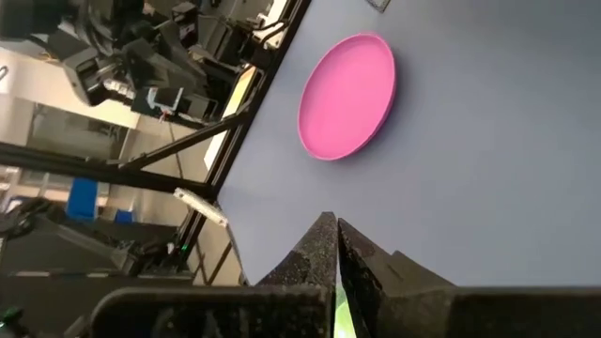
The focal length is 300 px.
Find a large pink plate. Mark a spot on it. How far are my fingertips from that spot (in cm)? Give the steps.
Where the fingertips would meet: at (331, 223), depth ≈ 10.9 cm
Large pink plate: at (349, 88), depth ≈ 46.8 cm
Forward = object depth − fingertip depth = 46.8 − 10.9 = 35.9 cm
Right of the fingertips ≈ 6.3 cm
Down from the fingertips ≈ -14.6 cm
Total distance = √(forward² + right² + down²) = √(35.9² + 6.3² + (-14.6)²) = 39.3 cm
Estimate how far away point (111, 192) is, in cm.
429.2
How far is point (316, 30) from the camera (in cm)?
59.1
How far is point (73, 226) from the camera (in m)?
0.889
